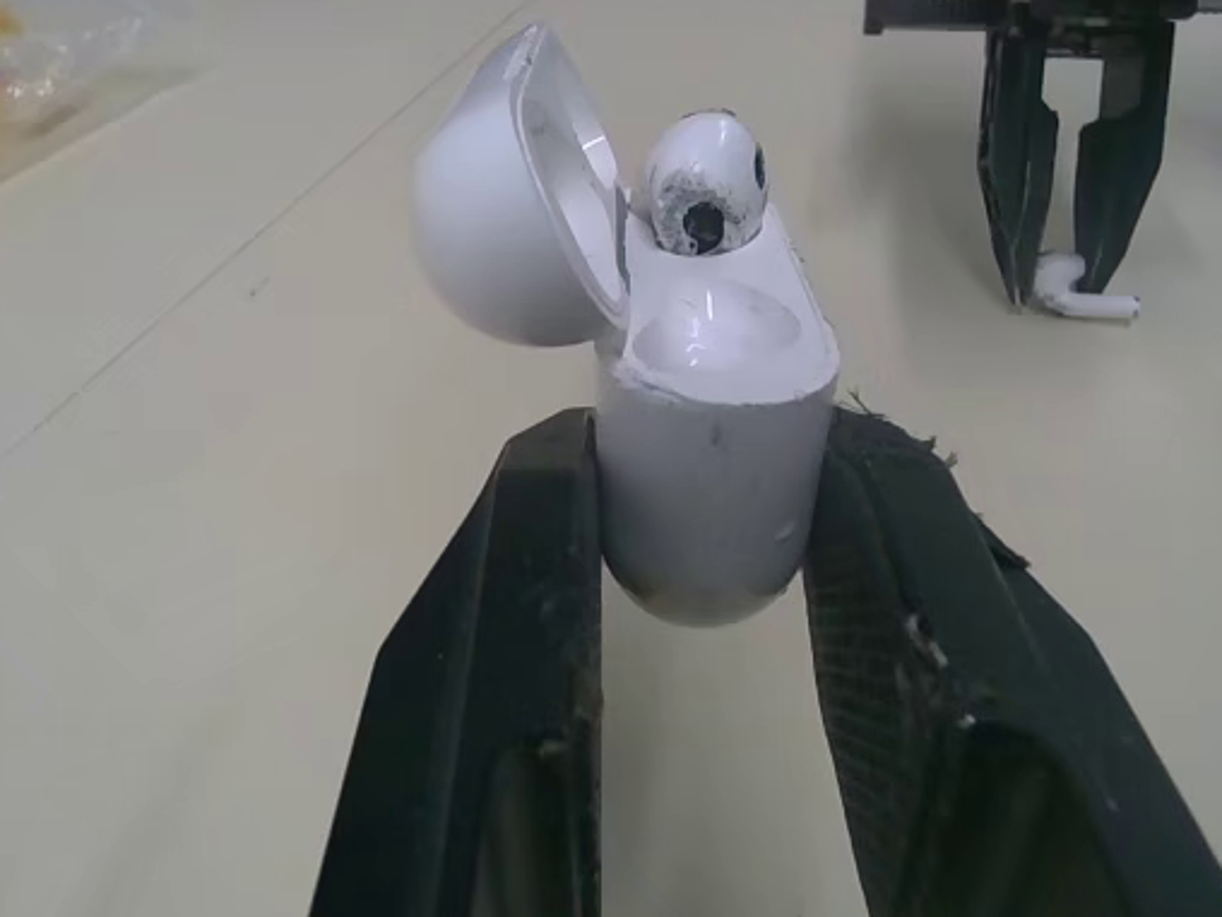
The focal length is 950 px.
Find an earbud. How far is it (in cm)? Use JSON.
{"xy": [703, 179], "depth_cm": 8.3}
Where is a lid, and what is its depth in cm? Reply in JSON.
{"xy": [520, 203], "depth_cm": 7.0}
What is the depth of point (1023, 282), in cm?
26.2
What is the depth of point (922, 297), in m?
0.276
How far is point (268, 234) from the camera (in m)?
0.360
